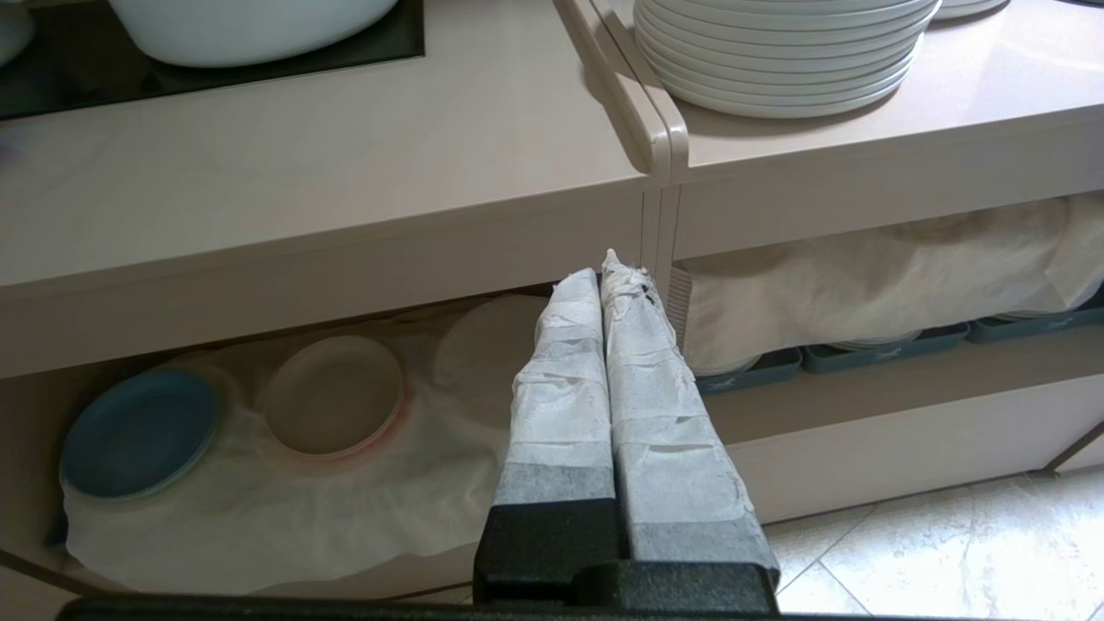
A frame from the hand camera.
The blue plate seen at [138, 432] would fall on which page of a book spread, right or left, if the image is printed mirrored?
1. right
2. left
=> 1
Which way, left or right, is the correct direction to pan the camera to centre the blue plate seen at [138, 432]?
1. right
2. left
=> 2
